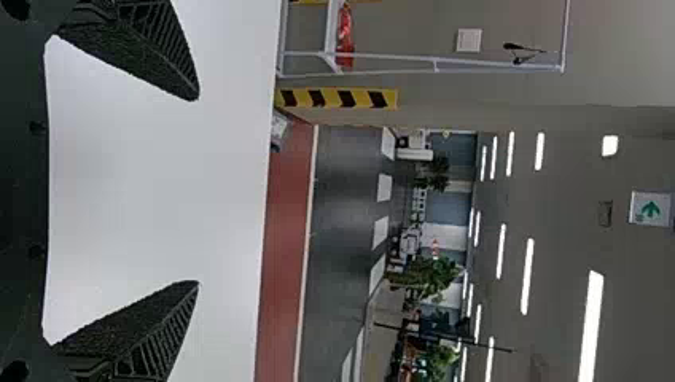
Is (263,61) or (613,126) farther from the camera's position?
(613,126)

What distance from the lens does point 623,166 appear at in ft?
10.279

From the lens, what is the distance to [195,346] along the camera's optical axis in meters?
0.408

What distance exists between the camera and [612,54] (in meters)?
1.670

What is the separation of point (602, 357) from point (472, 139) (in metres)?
9.213

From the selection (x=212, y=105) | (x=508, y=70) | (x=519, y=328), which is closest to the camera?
(x=212, y=105)

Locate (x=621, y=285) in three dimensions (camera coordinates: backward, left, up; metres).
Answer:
(-2.966, -2.469, -0.837)

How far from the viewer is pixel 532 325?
5273 millimetres

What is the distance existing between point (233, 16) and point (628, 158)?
380.9cm

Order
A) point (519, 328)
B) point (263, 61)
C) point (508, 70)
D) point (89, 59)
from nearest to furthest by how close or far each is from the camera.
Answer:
point (89, 59) < point (263, 61) < point (508, 70) < point (519, 328)

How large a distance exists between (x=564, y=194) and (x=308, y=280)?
356.3 cm

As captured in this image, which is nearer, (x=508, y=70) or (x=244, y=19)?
(x=244, y=19)

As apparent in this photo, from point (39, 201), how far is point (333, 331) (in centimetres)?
471.5

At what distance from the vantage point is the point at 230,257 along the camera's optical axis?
45.9cm

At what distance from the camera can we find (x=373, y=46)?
2.006m

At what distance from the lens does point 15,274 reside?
92mm

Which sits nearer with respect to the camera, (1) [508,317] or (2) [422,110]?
(2) [422,110]

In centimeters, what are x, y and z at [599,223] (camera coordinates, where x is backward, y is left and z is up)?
(-339.5, -260.3, -34.0)

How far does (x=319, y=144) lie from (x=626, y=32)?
2.276 meters

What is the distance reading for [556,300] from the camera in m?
4.439

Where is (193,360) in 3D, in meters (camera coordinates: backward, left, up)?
(-0.408, 0.172, -0.204)

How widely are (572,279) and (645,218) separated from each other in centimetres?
189.9

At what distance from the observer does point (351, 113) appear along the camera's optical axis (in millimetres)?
2338
